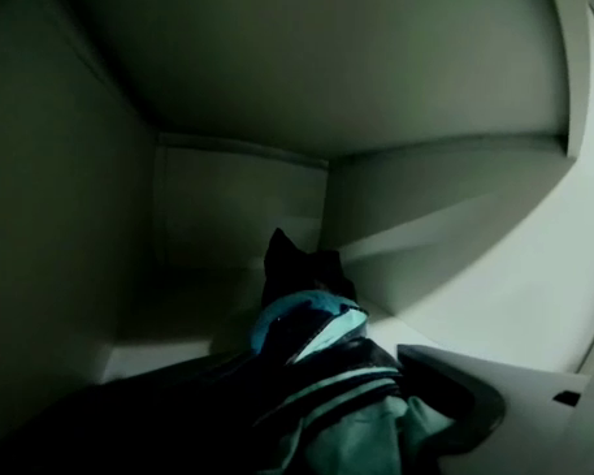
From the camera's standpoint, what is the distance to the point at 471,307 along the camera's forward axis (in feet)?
0.451

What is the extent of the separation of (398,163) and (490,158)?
4.52 inches

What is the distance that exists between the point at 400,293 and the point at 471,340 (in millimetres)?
98

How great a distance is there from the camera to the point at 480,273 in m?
0.134

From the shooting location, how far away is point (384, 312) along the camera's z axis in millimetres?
226

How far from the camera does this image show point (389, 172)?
0.244 metres

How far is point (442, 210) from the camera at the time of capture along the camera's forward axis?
0.175 metres

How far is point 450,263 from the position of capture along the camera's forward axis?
163 mm

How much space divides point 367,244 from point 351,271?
54mm

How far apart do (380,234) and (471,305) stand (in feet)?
0.475

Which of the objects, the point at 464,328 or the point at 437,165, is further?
the point at 437,165

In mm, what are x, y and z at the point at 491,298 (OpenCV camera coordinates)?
(175, 52, 121)

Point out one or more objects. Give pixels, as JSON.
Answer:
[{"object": "folded umbrella", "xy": [330, 428]}]

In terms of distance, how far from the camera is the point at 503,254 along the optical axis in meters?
0.117

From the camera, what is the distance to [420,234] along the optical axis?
199 millimetres

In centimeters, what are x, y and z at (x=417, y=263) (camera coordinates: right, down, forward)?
(13.9, 2.8, 19.9)

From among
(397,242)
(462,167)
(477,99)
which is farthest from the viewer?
(397,242)

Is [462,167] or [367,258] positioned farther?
[367,258]
